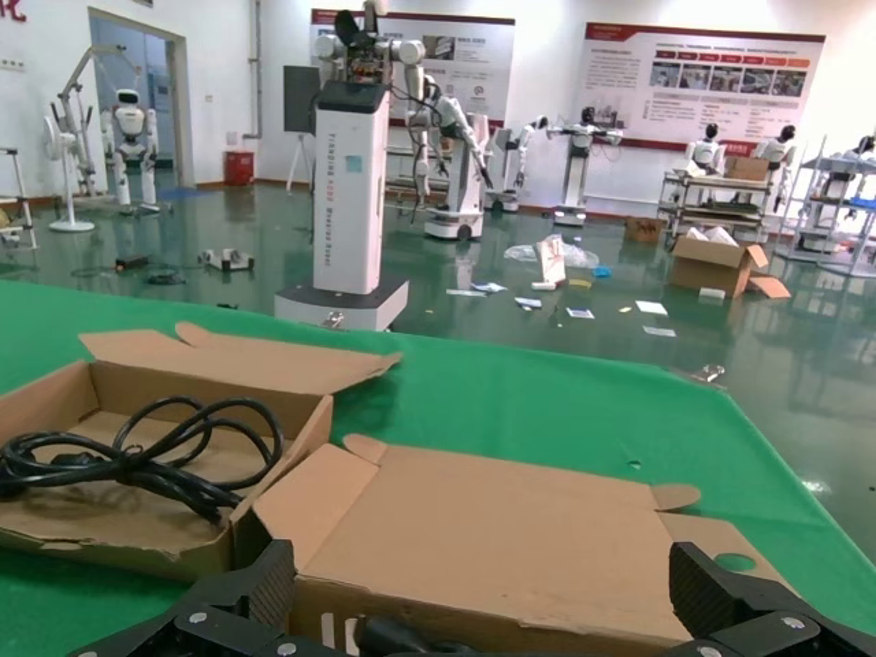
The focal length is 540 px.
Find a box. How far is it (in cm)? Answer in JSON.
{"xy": [111, 523], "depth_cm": 38.2}
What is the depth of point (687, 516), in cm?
41.2
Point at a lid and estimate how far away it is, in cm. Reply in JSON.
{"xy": [244, 362], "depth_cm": 60.7}
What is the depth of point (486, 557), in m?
0.33
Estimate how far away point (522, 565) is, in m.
0.33
